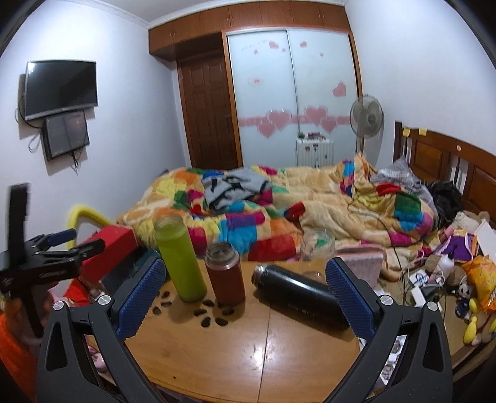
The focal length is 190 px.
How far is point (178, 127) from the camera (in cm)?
268.8
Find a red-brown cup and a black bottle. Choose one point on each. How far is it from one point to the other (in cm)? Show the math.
Red-brown cup: pixel (225, 273), depth ≈ 29.2 cm
Black bottle: pixel (302, 295), depth ≈ 27.7 cm
Gap in the image plane ≈ 13.1 cm
Depth gap = 29.2 - 27.7 = 1.5 cm
Distance = √(gap in the image plane² + depth gap²) = √(13.1² + 1.5²) = 13.2 cm
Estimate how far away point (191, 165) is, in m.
2.976
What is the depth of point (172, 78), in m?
2.337
